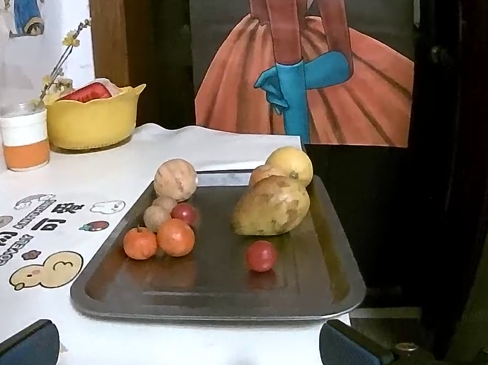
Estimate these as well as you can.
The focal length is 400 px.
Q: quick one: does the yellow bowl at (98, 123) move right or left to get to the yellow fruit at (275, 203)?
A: right
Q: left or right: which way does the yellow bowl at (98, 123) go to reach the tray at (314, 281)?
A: right
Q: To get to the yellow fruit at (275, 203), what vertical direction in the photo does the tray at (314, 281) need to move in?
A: up
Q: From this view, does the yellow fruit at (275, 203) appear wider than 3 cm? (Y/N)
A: Y
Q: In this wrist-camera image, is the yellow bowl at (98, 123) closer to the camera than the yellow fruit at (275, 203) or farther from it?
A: farther
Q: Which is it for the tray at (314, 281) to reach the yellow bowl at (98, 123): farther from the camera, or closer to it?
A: farther
